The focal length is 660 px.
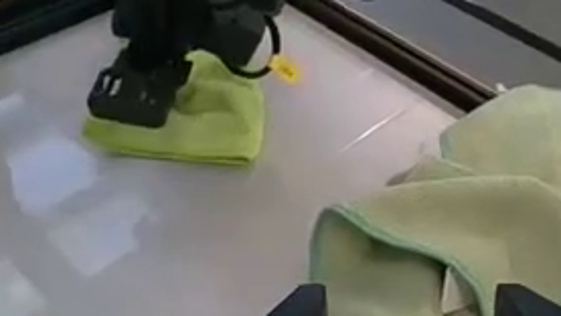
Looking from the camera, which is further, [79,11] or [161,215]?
[79,11]

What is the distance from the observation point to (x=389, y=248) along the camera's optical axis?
0.430m

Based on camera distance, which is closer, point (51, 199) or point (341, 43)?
point (51, 199)

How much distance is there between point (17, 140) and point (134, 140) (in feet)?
0.355

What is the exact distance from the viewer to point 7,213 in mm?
540

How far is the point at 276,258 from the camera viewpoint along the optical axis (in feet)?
1.603

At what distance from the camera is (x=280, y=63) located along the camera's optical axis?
2.178 ft

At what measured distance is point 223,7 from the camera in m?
0.497

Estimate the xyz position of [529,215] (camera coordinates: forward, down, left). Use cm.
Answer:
(43.1, 3.9, -17.1)

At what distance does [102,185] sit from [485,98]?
0.340 m

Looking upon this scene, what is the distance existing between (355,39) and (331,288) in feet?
1.061

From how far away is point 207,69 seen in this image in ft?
2.040

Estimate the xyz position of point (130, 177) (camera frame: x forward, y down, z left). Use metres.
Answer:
(0.560, 0.017, 0.121)

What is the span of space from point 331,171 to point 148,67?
0.165 m

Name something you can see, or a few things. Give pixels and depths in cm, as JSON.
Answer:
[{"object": "paler towel", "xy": [495, 227], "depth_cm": 43.2}]

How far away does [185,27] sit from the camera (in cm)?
49.5

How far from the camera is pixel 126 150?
22.69 inches
